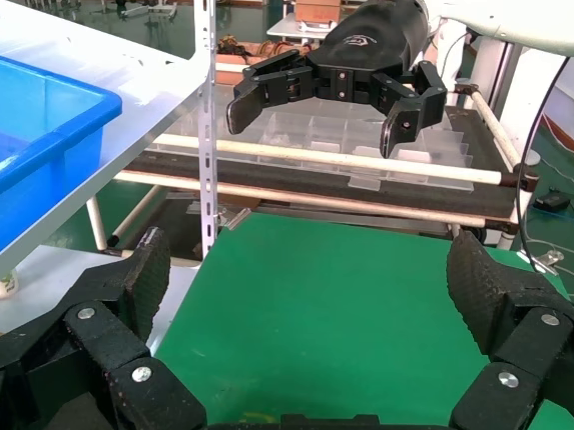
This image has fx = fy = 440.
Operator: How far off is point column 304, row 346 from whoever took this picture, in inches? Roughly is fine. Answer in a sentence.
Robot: The camera is separated from point column 304, row 346 by 24 inches.
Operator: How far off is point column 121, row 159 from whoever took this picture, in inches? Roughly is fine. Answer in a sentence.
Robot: The camera is separated from point column 121, row 159 by 17 inches.
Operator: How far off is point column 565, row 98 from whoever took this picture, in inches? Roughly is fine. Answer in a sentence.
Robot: The camera is separated from point column 565, row 98 by 133 inches.
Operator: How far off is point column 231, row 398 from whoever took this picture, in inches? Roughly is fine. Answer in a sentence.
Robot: The camera is separated from point column 231, row 398 by 20 inches.
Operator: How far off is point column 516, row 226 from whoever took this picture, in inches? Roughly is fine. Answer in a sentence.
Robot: The camera is separated from point column 516, row 226 by 38 inches.
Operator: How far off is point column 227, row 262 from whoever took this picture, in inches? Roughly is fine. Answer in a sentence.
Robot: The camera is separated from point column 227, row 262 by 29 inches.
